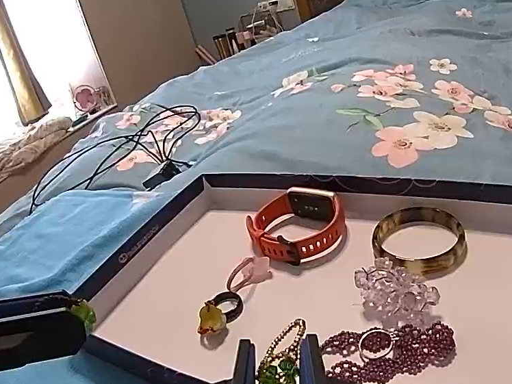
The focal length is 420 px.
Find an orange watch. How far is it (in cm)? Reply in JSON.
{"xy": [304, 202], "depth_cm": 31.3}
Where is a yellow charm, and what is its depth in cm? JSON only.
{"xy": [212, 320], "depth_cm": 24.5}
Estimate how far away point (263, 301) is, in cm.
26.2
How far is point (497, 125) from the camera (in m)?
0.52
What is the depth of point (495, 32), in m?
1.06
